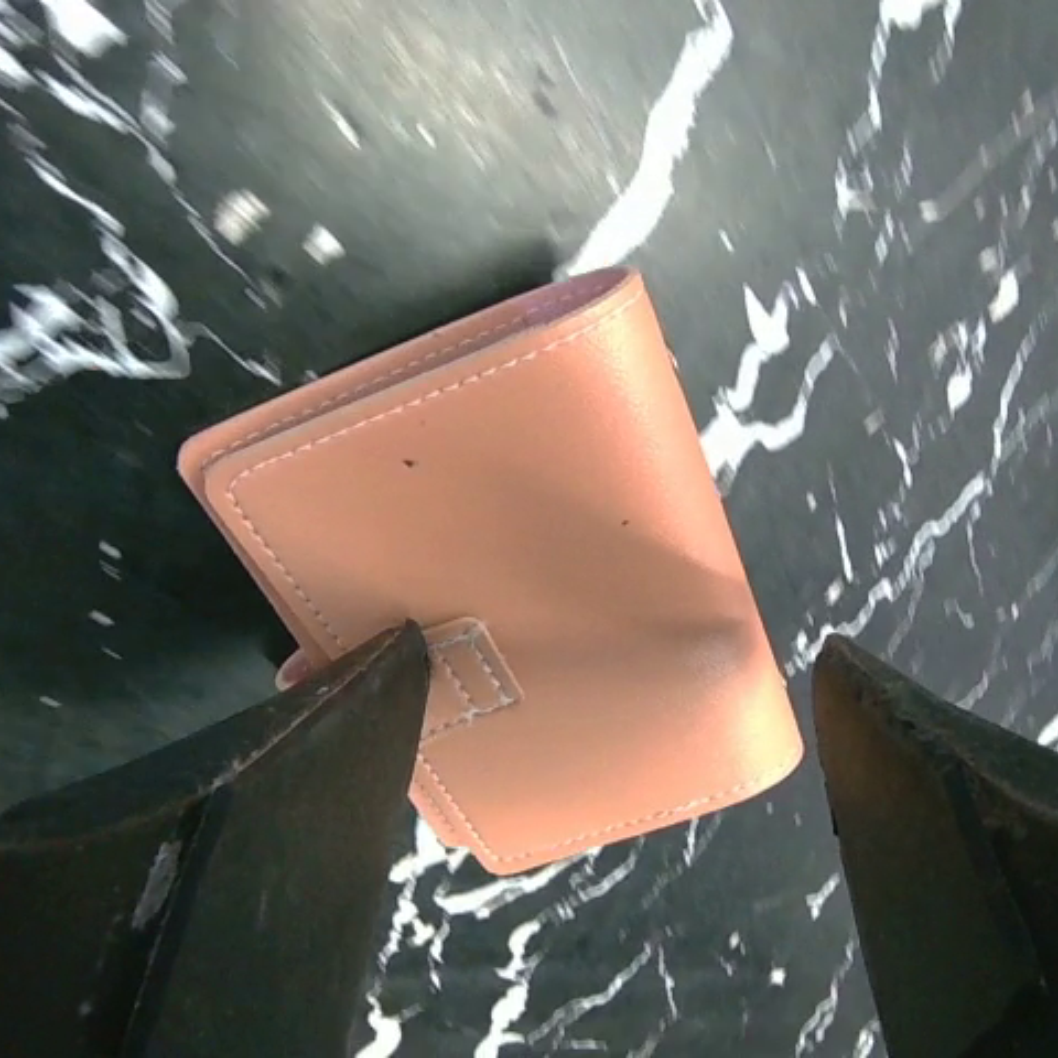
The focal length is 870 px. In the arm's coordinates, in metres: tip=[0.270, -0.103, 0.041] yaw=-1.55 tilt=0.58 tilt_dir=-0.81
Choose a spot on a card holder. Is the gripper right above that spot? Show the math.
Card holder: at (494, 483)
Spot straight below the gripper: (612, 645)
Gap right in the picture ~ -0.017 m
Gap up in the picture ~ 0.031 m
Picture right, in the arm's axes = (cos(yaw), sin(yaw)) = (cos(-1.55), sin(-1.55)) = (0.021, -1.000)
Picture up, in the arm's axes = (-sin(yaw), cos(yaw)) = (1.000, 0.021)
Move = gap right * picture right + gap up * picture up = -0.017 * (0.021, -1.000) + 0.031 * (1.000, 0.021) = (0.031, 0.018) m
New position = tip + move = (0.270, -0.103) + (0.031, 0.018) = (0.301, -0.085) m
Distance to move = sqrt(0.031**2 + 0.018**2) = 0.036 m
Lined up (within 0.02 m)? 0.036 >= 0.02, so no
